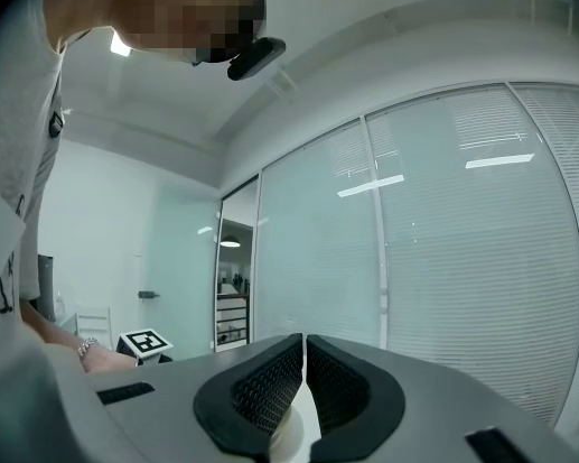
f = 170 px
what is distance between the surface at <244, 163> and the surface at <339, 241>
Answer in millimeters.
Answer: That's roughly 1631 millimeters.
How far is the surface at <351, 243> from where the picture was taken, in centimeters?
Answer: Approximately 94.3 centimeters.
